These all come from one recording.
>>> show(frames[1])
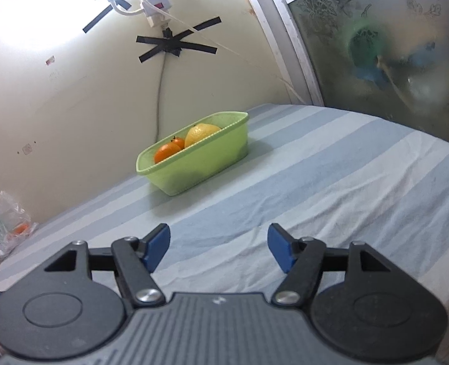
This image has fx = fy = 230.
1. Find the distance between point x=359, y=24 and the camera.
303 mm from the camera.
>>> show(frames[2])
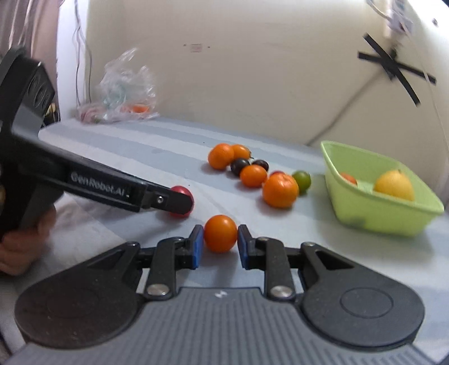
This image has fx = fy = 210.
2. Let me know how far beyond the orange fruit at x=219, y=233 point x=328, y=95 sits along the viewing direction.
About 260 mm further away.
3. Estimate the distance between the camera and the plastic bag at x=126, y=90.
That's 537 mm.
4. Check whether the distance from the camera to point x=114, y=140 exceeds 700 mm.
No.
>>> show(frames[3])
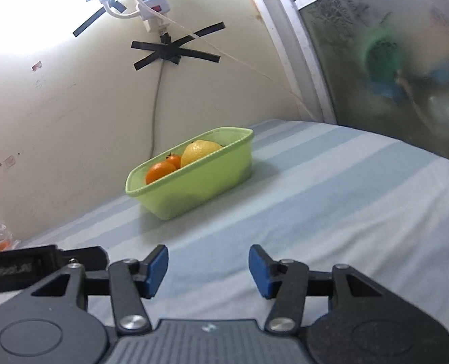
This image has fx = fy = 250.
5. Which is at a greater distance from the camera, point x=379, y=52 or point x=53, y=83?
My answer is point x=53, y=83.
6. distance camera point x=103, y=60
Roughly 479 mm.
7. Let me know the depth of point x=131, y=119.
The camera is 526 mm from point x=131, y=119.
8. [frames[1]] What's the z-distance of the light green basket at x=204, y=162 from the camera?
About 273 mm.
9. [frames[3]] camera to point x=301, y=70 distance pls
I'd say 538 mm.
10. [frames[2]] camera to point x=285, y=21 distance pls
I'd estimate 361 mm.
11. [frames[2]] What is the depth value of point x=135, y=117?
Its depth is about 555 mm.
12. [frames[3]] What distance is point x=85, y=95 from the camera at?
That's 484 mm.
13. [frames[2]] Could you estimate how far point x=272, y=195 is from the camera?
Roughly 227 mm.
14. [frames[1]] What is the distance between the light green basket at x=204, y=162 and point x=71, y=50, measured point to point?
My estimate is 503 mm.
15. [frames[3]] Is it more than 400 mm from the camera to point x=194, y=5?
Yes.
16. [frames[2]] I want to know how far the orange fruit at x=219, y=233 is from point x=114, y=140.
Best guess: 380 mm.
